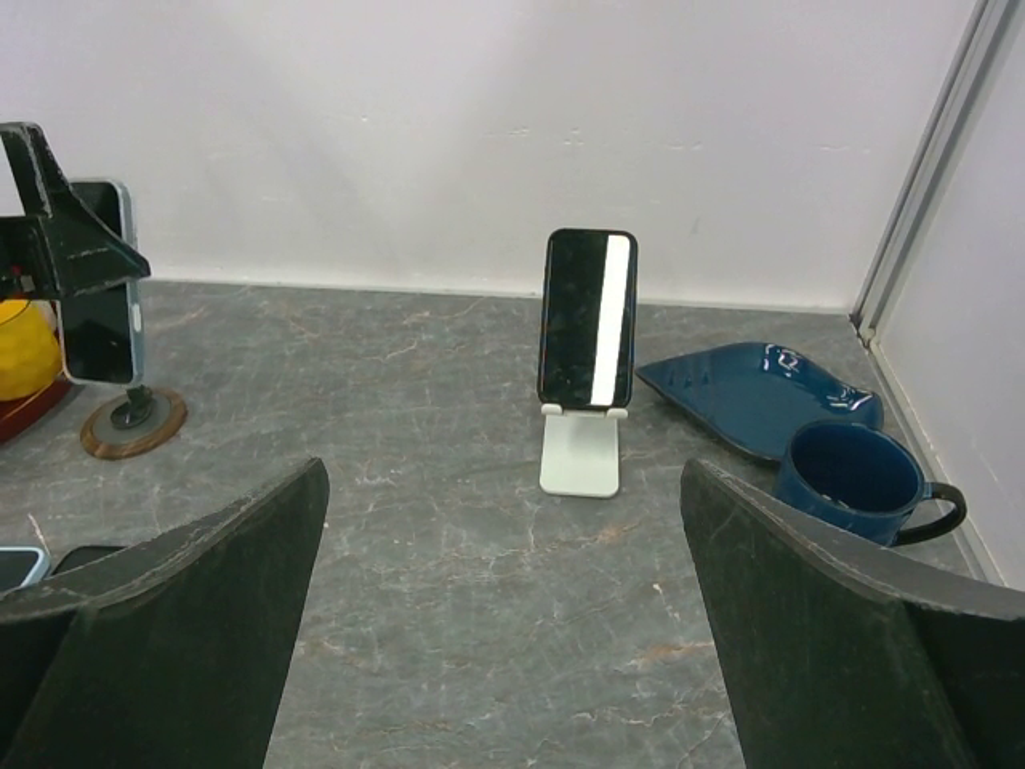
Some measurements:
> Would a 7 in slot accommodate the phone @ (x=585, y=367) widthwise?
Yep.
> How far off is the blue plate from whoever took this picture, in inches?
The scene depth at the blue plate is 23.2 in.
